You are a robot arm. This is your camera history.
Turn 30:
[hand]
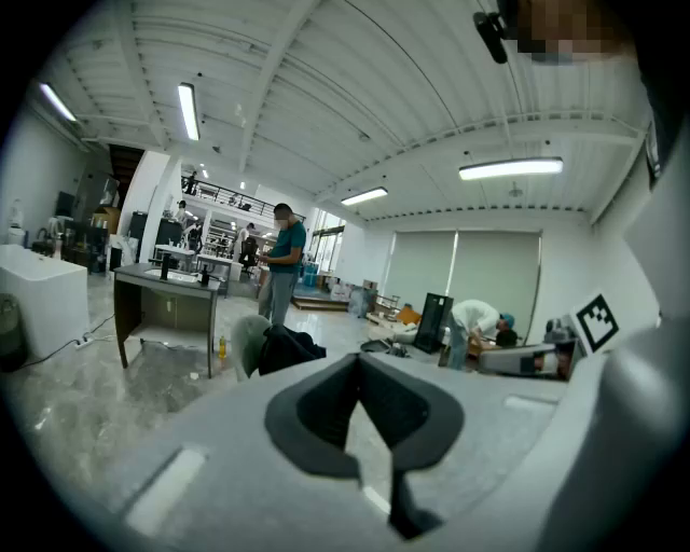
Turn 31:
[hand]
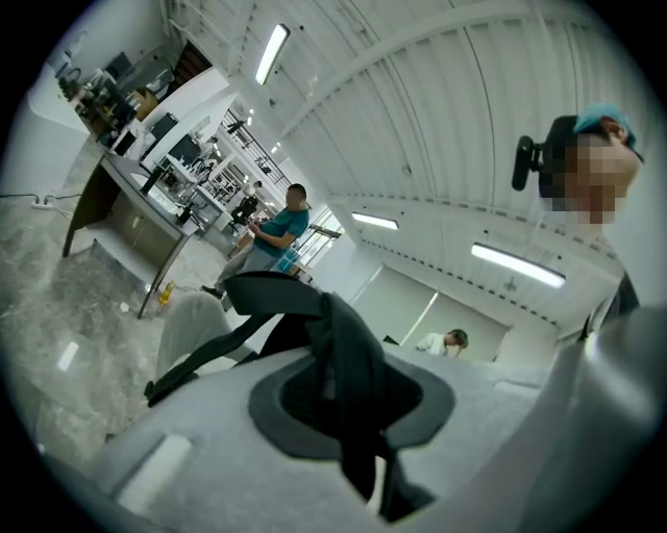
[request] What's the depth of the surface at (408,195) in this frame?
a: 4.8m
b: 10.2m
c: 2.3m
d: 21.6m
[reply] c
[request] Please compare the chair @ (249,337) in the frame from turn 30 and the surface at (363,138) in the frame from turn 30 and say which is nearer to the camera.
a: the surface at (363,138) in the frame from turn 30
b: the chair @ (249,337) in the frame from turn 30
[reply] b
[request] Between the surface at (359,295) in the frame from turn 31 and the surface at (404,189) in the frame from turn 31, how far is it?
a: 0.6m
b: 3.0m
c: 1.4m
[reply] b
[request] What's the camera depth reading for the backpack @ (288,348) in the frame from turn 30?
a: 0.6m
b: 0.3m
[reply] a
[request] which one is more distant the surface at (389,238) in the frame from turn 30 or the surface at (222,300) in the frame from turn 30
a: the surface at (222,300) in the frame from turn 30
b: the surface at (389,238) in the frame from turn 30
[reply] b
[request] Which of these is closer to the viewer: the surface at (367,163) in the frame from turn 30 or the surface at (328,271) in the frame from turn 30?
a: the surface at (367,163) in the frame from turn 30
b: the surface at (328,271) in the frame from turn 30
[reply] a
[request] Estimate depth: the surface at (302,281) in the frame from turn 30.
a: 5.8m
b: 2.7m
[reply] a
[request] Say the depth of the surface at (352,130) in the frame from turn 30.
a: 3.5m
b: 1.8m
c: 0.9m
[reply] b
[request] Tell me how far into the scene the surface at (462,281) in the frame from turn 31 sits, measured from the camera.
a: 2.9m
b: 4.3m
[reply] a
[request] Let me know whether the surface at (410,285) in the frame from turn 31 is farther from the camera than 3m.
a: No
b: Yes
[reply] b
